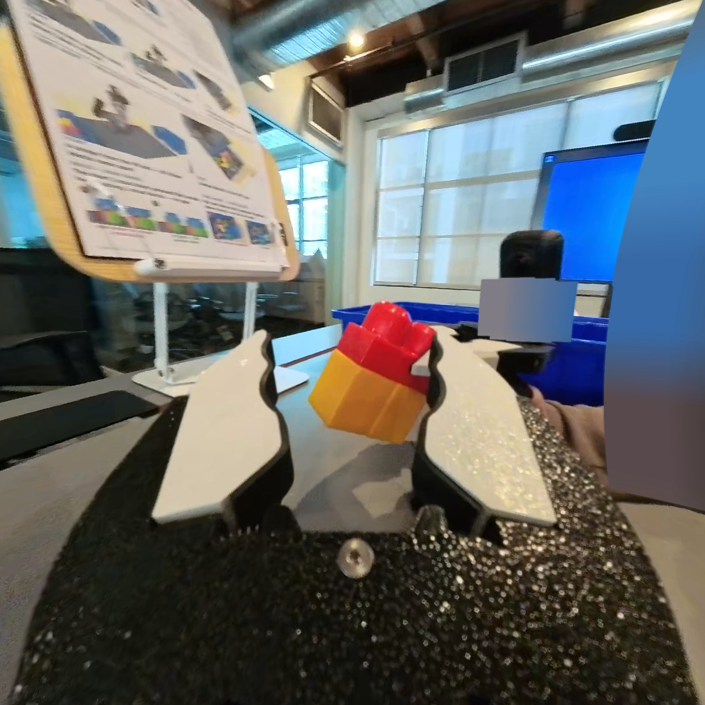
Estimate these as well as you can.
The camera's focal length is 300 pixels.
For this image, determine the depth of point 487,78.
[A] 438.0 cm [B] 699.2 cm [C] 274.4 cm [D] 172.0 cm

C

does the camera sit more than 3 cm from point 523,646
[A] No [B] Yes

B

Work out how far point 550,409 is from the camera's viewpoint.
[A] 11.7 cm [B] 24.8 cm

B

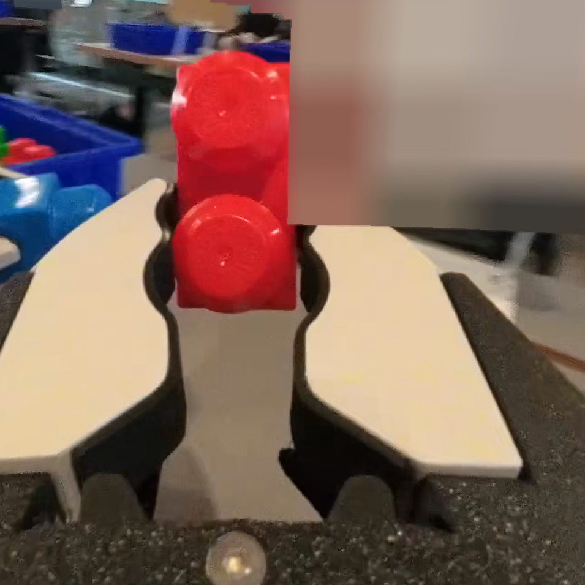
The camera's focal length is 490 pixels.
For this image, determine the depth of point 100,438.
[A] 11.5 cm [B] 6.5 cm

B

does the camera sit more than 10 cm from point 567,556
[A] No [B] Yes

A

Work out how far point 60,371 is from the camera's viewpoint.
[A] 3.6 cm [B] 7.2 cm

B

